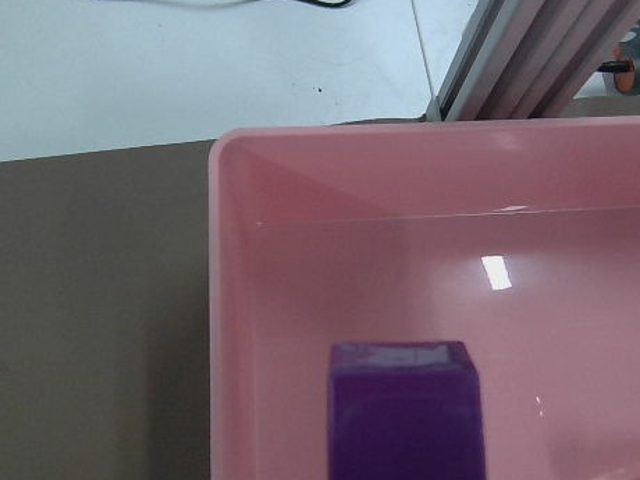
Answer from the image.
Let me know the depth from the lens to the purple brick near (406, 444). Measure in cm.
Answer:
Depth: 13.0cm.
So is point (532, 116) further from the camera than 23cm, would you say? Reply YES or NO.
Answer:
YES
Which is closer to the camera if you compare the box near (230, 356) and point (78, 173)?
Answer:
The box near (230, 356), by the look of it.
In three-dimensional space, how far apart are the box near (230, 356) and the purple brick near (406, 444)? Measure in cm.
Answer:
Just about 14.8cm.
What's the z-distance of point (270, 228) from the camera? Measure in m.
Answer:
It's roughly 0.364m from the lens.
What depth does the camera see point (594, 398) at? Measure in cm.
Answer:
34.6cm.
